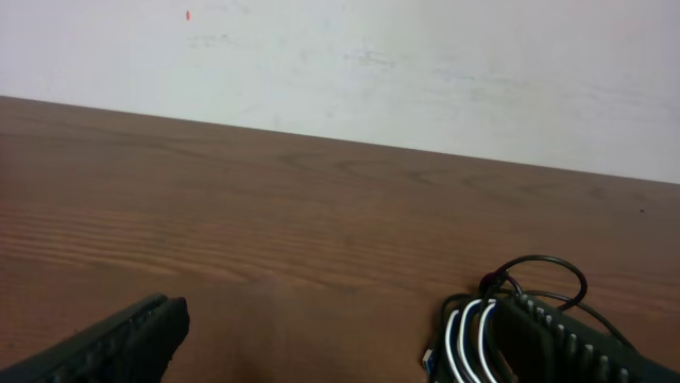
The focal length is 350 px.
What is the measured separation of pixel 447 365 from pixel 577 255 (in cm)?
26.3

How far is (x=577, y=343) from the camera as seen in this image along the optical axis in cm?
6.9

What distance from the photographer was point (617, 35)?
534 mm

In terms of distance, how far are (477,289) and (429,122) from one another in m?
0.333

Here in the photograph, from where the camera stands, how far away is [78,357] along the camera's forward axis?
0.201 ft

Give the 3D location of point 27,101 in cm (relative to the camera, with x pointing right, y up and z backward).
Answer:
(-51.9, 14.9, -56.2)

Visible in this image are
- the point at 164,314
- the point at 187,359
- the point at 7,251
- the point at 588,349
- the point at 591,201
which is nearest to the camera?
the point at 588,349

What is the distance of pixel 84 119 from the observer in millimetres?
542

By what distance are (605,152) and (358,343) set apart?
63.0 centimetres

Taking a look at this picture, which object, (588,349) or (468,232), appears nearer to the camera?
(588,349)

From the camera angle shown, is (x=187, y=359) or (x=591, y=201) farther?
(x=591, y=201)

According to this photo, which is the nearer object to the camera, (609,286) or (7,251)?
(7,251)

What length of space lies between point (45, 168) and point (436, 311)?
1.574 feet

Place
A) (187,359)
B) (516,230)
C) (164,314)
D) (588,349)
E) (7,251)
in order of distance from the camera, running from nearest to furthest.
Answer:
(588,349) → (164,314) → (187,359) → (7,251) → (516,230)

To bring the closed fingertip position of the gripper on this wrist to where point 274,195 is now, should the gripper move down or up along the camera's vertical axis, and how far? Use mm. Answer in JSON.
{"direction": "up", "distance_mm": 30}

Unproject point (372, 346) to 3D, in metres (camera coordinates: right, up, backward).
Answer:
(0.024, -0.123, -0.275)

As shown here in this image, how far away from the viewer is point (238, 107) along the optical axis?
57.8cm

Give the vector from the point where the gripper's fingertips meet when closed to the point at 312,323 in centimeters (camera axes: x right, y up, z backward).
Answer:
(-2.3, -7.5, -18.9)

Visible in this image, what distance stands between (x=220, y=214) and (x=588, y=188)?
0.598m

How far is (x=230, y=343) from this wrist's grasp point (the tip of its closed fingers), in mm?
201

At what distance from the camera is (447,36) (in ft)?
1.734

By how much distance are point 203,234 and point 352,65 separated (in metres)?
0.348

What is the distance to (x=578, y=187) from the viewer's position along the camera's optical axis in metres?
0.590

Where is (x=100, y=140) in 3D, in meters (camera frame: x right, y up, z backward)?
(-0.348, 0.073, -0.491)

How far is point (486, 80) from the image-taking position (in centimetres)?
56.3

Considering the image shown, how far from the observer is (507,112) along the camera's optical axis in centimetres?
59.2

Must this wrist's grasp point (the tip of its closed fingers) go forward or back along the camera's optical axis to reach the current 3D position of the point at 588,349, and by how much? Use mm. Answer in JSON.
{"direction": "back", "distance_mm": 29}
